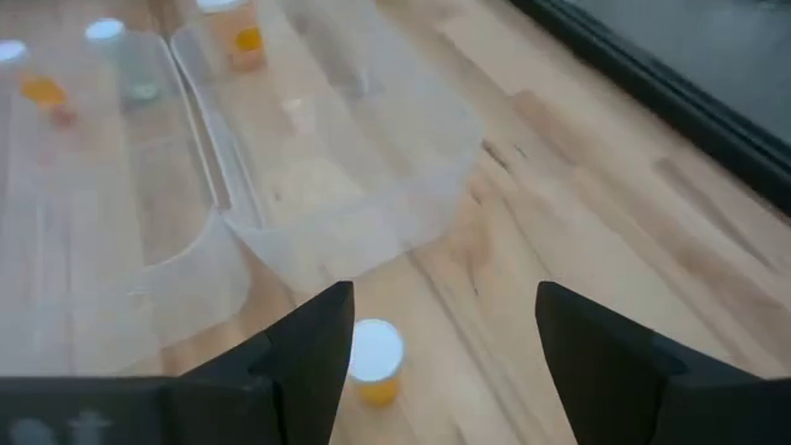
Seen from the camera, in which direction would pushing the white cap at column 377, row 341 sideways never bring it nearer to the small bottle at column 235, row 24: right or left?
right
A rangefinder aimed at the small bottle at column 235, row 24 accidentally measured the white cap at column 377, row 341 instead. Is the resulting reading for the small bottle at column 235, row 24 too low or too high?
too low
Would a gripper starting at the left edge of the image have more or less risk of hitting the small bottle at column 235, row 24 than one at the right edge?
more
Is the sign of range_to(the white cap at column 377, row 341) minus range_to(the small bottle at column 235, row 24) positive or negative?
negative
